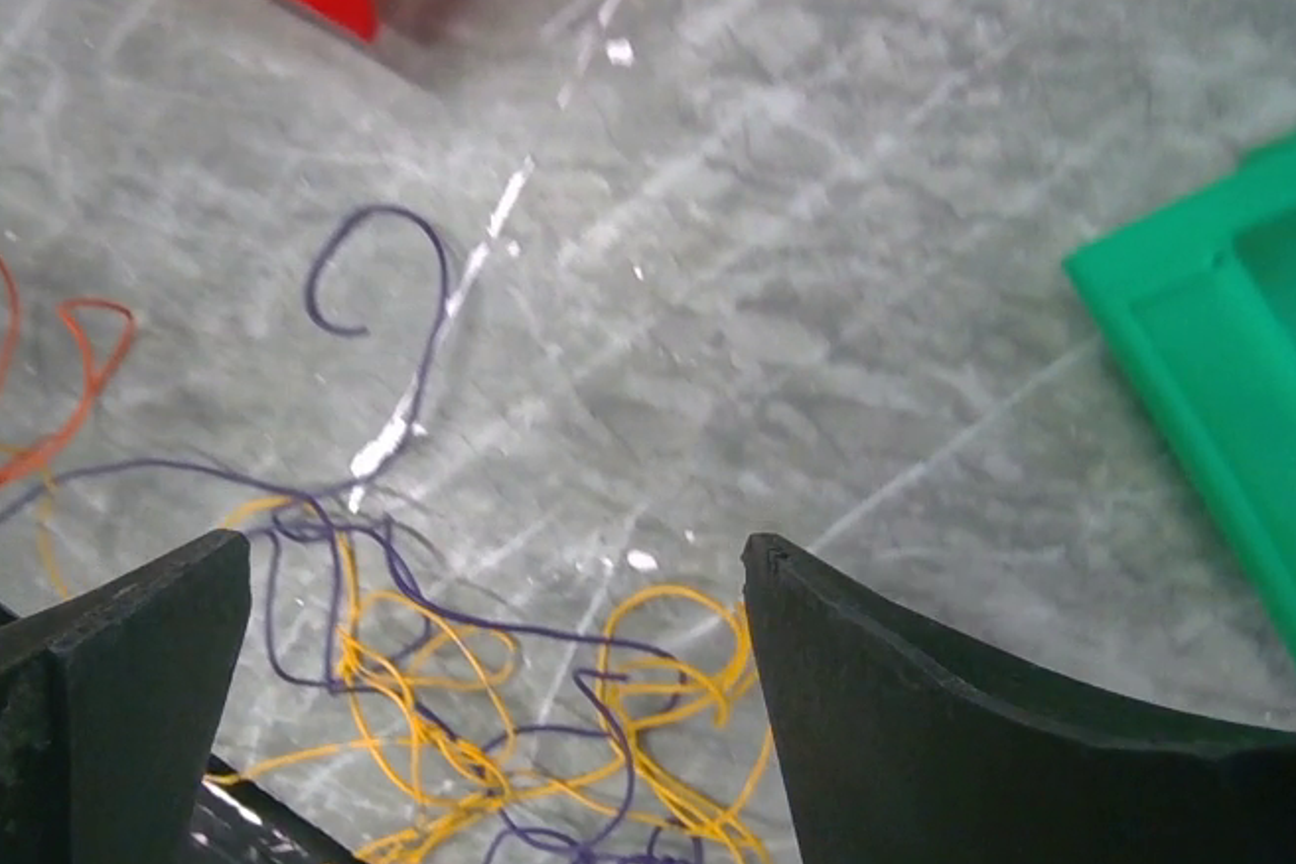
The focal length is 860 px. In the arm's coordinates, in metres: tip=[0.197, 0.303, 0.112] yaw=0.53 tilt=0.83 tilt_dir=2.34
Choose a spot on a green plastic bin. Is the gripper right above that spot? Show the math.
Green plastic bin: at (1214, 285)
Going straight down, the gripper lands at: (597, 481)
Offset right in the image ≈ 0.133 m
Offset up in the image ≈ 0.047 m
Image right, in the arm's axes = (cos(yaw), sin(yaw)) = (cos(0.53), sin(0.53)) = (0.863, 0.506)
Image up, in the arm's axes = (-sin(yaw), cos(yaw)) = (-0.506, 0.863)
Move = offset right × image right + offset up × image up = 0.133 × (0.863, 0.506) + 0.047 × (-0.506, 0.863) = (0.091, 0.108) m
Target = tip + move = (0.197, 0.303) + (0.091, 0.108) = (0.288, 0.411) m
Distance to move = √(0.091² + 0.108²) = 0.141 m
Lined up (within 0.02 m)? 0.141 ≥ 0.02, so no
